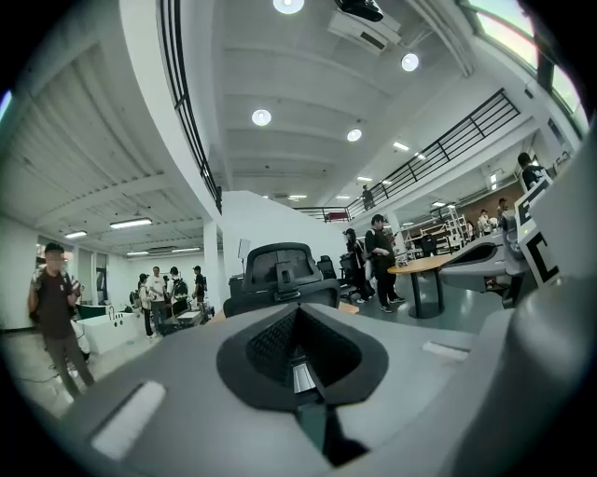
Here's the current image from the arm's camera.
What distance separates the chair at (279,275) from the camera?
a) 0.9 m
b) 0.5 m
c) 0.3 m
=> b
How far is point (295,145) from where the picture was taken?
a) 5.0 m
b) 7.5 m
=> a
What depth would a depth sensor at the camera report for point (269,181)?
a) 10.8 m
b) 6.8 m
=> b
